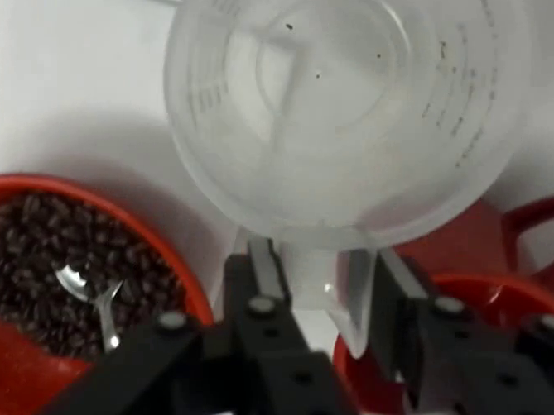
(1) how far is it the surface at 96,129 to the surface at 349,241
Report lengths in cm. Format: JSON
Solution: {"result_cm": 17.6}
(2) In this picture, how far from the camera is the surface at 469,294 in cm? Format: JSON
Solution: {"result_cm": 20.6}
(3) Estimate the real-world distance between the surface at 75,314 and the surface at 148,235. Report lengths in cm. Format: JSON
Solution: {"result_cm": 10.9}
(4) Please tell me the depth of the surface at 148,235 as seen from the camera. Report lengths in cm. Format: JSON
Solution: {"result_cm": 23.6}
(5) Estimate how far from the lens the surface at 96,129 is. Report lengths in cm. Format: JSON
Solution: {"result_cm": 28.7}
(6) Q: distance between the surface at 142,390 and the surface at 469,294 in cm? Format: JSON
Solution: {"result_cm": 13.6}
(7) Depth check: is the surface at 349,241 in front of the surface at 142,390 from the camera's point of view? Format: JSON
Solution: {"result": false}
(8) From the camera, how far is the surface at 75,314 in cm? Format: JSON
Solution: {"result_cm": 31.6}
